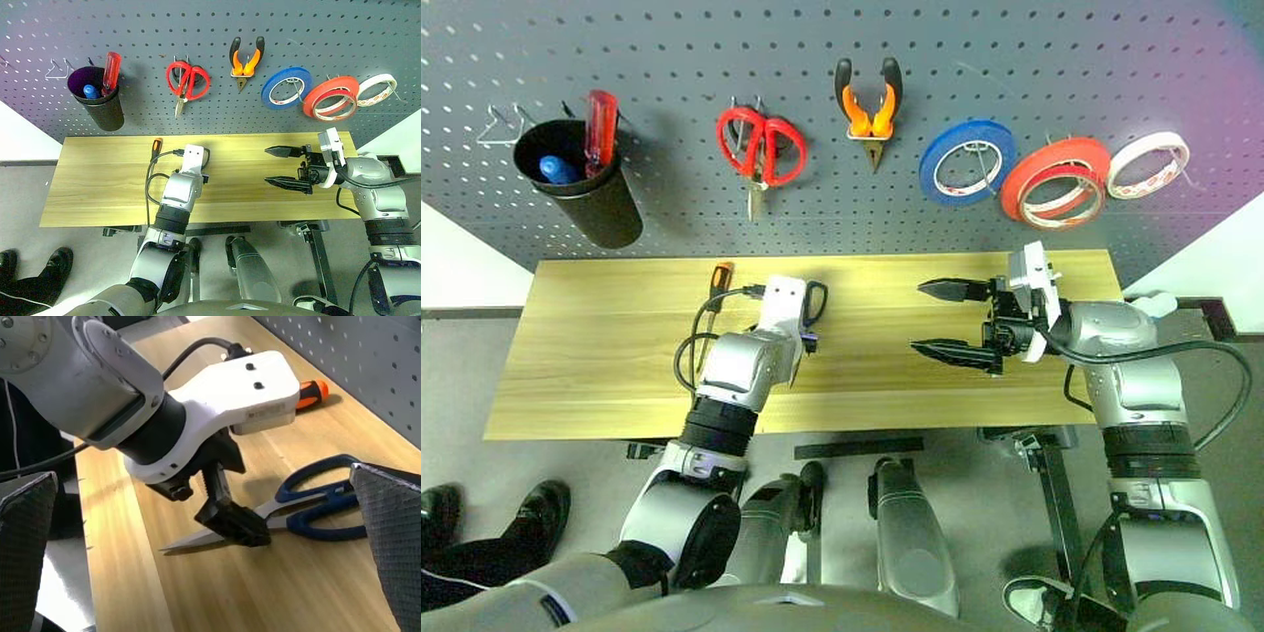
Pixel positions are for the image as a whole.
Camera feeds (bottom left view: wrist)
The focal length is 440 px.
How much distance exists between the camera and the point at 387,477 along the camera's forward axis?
93mm

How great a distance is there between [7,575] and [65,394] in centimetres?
18.0

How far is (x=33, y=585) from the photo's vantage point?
0.082m

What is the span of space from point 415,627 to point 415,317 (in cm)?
29.4

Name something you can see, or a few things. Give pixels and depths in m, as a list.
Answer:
- scissors (315, 506): 0.350 m

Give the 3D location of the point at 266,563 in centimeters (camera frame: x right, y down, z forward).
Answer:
(3.9, 6.4, 32.4)

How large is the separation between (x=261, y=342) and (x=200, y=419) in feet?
1.130

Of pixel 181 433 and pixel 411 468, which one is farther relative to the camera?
pixel 411 468

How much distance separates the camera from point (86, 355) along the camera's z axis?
22.3cm

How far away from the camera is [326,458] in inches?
15.14

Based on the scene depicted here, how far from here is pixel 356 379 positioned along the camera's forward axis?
0.434 m

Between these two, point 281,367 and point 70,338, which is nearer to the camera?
point 70,338

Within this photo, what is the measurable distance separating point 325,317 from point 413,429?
14.6cm

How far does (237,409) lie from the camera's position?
0.896 feet

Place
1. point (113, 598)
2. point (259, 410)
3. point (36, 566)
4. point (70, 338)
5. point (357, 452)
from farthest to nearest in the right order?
point (357, 452)
point (113, 598)
point (259, 410)
point (70, 338)
point (36, 566)

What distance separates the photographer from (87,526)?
39.4 centimetres

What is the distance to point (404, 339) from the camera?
1.119 ft

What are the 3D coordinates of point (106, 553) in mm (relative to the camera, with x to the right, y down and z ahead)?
(-87, 67, 363)
